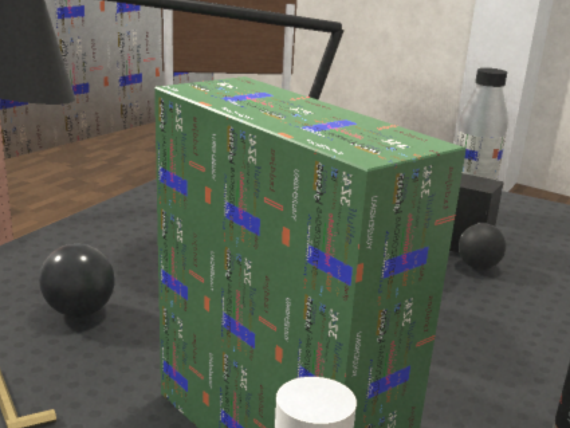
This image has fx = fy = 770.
Work out whether the hex key @ [10, 407] or the point at [386, 136] is the more distant one.
[a] the point at [386, 136]
[b] the hex key @ [10, 407]
=> [b]
Work out whether the point at [286, 169] or the ball @ [77, 279] is the more distant one.
[a] the ball @ [77, 279]
[b] the point at [286, 169]
=> [a]
Work out whether the box @ [299, 266] or the point at [208, 377] is the more distant one.
[a] the box @ [299, 266]
[b] the point at [208, 377]
=> [b]
Work out whether the point at [16, 81] or the point at [255, 183] is the more distant one.
[a] the point at [255, 183]
[b] the point at [16, 81]
=> [b]
Work out whether the point at [510, 211] or the point at [228, 216] is the more distant one.
[a] the point at [510, 211]
[b] the point at [228, 216]
=> [a]
